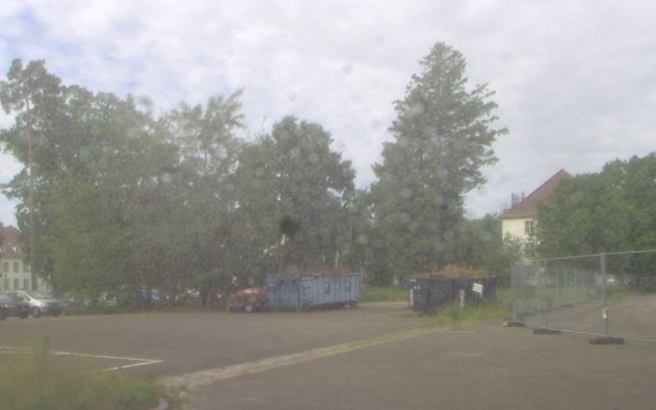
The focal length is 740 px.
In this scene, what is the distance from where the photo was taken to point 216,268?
3539cm

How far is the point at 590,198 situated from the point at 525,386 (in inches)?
2740

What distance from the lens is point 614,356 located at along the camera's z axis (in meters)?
15.0

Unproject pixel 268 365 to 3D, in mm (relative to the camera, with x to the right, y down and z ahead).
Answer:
(-1210, 3085, 14663)

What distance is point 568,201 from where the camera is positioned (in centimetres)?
7538

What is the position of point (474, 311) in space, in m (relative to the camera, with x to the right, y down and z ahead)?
(5.96, 4.25, 31.38)

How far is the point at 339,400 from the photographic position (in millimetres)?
9584

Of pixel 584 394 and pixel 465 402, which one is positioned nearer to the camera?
pixel 465 402

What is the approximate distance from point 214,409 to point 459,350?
28.6 ft

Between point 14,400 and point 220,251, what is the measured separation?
89.7ft

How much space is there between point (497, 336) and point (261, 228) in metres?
16.1

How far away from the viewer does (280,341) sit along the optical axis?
1876cm

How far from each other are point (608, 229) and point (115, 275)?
5476 centimetres

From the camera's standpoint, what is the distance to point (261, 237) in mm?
33573

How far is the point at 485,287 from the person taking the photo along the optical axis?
3559 centimetres

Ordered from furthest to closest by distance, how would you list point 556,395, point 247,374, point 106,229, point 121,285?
point 121,285
point 106,229
point 247,374
point 556,395

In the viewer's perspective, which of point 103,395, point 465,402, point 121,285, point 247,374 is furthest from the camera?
point 121,285

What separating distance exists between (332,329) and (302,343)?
4.83 meters

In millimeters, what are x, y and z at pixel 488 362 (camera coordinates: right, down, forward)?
(2968, 2851, 14237)

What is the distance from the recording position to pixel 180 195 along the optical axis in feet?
125

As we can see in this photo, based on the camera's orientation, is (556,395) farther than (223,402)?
Yes

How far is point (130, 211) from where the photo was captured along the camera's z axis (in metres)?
37.4

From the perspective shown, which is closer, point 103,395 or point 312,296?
point 103,395
